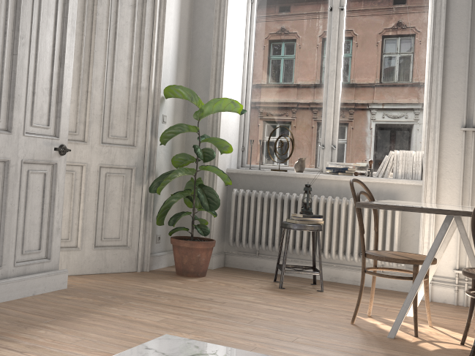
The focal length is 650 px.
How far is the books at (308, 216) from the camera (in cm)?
539.4
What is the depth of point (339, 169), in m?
5.81
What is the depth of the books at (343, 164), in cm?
582.1
